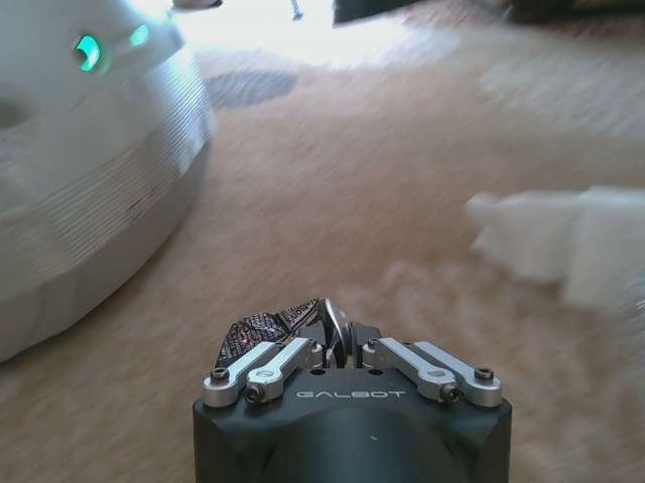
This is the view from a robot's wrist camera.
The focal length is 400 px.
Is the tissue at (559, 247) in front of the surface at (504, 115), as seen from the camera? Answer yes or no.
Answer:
yes
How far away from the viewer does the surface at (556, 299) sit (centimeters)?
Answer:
approx. 32.2 cm
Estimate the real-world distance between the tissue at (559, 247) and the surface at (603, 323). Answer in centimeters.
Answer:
approx. 6.5 cm
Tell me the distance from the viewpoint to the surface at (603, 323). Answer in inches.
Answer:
approx. 11.8 in
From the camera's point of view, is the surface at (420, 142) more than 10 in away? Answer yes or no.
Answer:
yes
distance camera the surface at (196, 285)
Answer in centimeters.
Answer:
approx. 36.4 cm
